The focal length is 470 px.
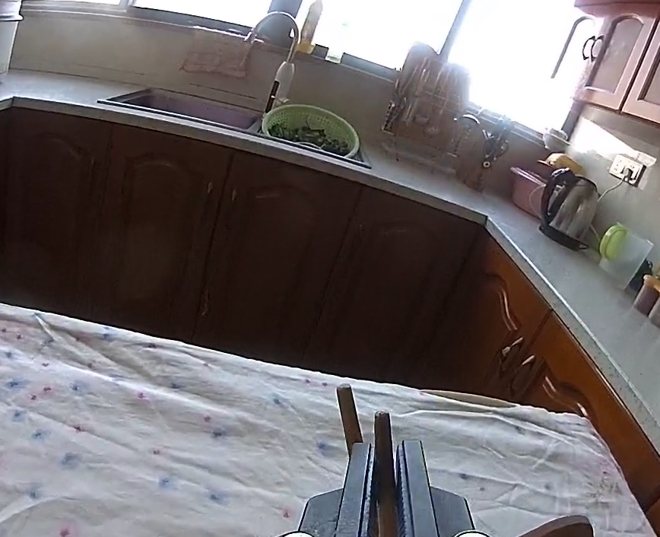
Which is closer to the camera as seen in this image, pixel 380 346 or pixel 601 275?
pixel 601 275

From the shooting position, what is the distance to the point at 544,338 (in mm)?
880

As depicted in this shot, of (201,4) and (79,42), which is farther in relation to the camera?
(201,4)

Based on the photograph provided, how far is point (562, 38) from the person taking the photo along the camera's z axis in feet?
5.121

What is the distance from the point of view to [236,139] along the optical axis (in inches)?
46.77

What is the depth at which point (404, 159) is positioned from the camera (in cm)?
162.5

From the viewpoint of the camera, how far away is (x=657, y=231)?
123.9cm

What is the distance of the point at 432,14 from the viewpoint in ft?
5.633

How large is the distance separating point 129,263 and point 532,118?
1705mm

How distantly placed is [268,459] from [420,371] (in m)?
1.126

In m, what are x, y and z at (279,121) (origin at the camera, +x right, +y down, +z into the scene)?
(-0.168, -0.476, 1.460)

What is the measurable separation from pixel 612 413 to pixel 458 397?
1.082 ft

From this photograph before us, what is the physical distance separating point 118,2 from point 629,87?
6.348 feet

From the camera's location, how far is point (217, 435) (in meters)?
0.373

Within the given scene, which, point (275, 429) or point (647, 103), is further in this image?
point (647, 103)

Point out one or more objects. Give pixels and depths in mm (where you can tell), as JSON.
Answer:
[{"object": "sink", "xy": [183, 104]}, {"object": "cloth-covered table", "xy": [61, 446], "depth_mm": 307}, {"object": "kettle", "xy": [571, 207], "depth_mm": 1327}]

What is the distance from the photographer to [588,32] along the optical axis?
55.08 inches

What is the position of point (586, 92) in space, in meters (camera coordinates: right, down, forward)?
(0.849, -0.639, 1.360)
